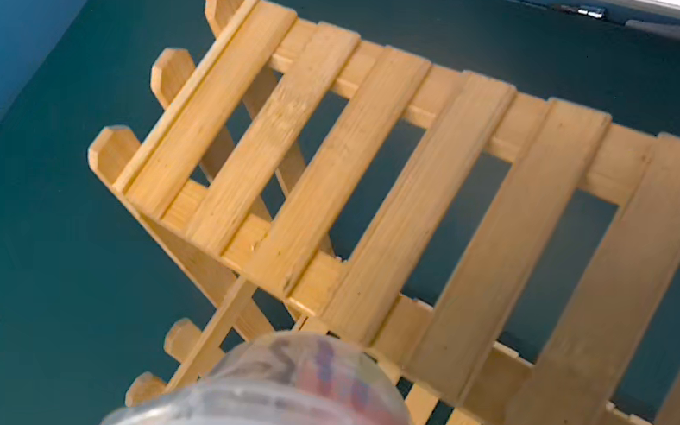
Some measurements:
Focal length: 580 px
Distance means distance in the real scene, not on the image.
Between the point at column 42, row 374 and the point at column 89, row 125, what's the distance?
The distance is about 10.4in.
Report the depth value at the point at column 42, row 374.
It's about 19.4in away.
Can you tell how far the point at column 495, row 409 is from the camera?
That's 6.9in.
